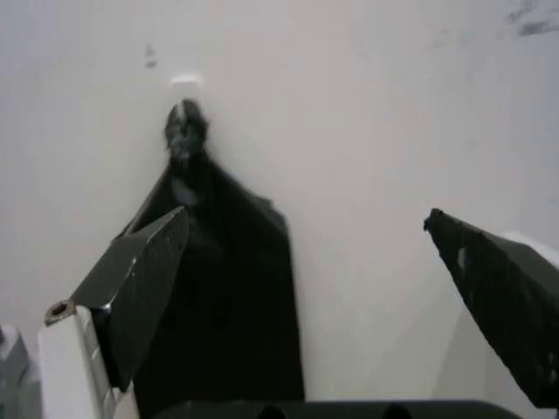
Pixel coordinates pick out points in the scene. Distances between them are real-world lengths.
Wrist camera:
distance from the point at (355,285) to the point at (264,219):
198 mm
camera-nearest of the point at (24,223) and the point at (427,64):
the point at (427,64)
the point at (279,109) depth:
463 mm
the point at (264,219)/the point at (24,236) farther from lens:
the point at (24,236)
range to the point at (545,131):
455 mm
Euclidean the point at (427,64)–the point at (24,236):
732 mm
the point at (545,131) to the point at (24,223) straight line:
898 mm
